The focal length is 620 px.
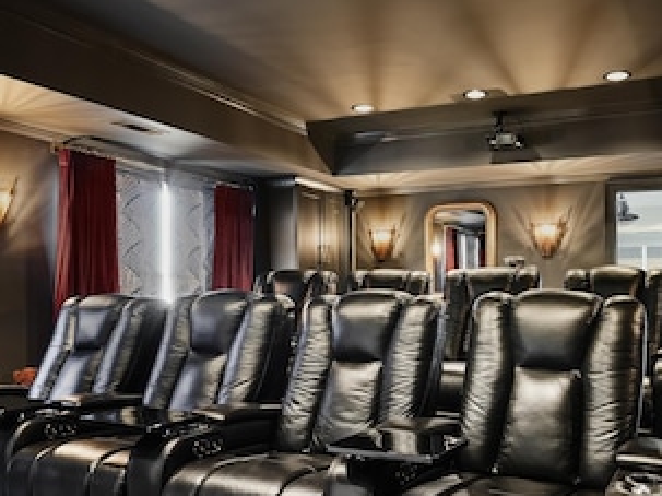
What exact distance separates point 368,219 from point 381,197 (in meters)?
0.30

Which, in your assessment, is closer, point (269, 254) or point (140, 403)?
point (140, 403)

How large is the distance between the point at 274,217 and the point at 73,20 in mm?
2921

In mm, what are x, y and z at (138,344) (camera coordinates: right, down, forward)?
(-1000, 540, 3611)

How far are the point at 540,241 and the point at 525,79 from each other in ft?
7.00

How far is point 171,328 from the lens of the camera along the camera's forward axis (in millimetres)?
3441

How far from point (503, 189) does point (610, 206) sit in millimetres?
1146

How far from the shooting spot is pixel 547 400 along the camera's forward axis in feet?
6.94

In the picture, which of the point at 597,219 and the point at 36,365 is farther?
the point at 597,219

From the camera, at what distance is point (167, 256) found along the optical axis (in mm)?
6062

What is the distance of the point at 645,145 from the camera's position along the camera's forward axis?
4.94 metres

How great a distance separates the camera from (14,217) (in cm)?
492

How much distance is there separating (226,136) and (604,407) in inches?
156

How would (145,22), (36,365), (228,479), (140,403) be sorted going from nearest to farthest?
1. (228,479)
2. (140,403)
3. (145,22)
4. (36,365)

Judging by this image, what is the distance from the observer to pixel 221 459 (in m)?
2.39

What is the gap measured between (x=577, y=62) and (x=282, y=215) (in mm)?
3408

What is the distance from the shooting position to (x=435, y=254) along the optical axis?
7440 mm

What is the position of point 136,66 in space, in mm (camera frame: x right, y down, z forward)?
(-1203, -1150, 4593)

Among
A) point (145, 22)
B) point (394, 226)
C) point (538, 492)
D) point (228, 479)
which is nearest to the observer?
point (538, 492)

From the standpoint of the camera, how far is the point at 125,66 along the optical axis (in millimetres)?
4510

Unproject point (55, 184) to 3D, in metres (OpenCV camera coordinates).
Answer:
(-1.93, -0.42, 5.14)

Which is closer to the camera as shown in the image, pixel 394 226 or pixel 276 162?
pixel 276 162

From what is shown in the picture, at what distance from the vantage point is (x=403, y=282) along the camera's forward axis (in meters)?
5.57
